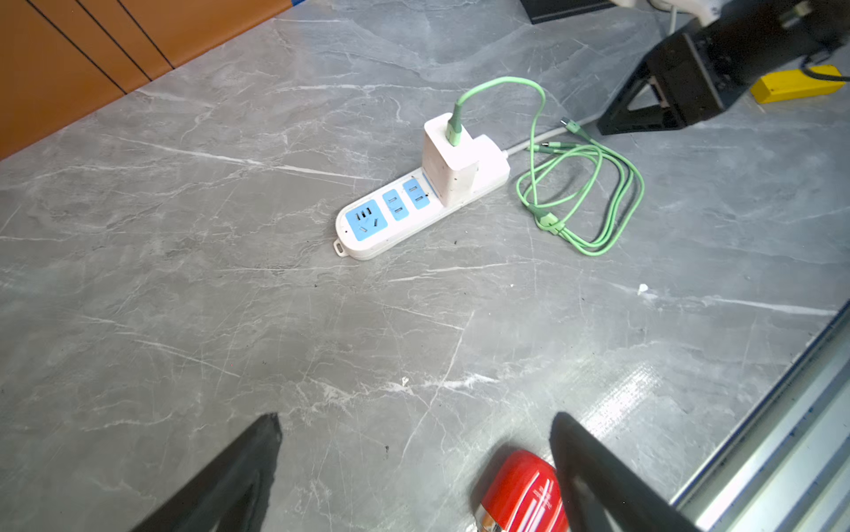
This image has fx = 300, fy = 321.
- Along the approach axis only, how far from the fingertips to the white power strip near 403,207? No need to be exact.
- 23 cm
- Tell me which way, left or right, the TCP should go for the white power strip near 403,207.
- left
